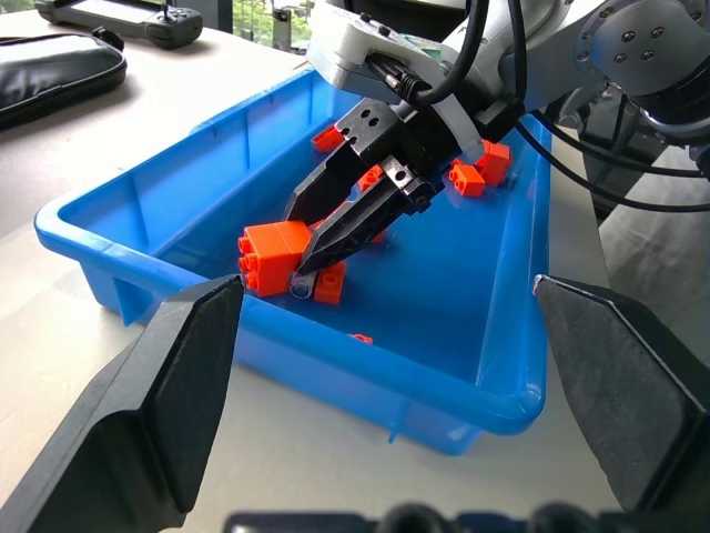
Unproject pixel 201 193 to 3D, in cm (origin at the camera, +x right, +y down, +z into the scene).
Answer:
(-10.0, -4.8, 29.0)

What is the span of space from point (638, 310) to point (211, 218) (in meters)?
0.266

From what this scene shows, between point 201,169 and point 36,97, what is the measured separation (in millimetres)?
231

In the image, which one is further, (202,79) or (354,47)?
(202,79)

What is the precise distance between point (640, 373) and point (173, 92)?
536 millimetres

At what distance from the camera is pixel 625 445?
0.071m

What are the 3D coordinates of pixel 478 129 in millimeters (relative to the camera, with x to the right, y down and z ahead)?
(64, -70, 225)

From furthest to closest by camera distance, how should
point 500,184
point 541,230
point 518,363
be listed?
1. point 500,184
2. point 541,230
3. point 518,363

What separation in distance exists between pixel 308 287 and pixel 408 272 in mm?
74

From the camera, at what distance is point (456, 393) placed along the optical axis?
0.158 m

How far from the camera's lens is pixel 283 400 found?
212 mm

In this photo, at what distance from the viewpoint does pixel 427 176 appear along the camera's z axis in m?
0.229

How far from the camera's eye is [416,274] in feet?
0.947

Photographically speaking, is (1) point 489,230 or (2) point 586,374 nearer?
(2) point 586,374

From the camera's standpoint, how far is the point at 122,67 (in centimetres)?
47.7

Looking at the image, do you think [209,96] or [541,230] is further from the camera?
[209,96]

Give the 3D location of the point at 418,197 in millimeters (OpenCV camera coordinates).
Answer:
(33, -35, 223)

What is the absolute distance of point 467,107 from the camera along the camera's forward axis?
22.5cm

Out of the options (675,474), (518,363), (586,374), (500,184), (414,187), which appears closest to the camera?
(675,474)

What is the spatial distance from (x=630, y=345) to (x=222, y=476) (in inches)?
6.58

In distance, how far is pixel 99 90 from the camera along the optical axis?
455 mm

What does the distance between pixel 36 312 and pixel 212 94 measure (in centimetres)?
35.1

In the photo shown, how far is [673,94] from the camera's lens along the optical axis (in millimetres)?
231
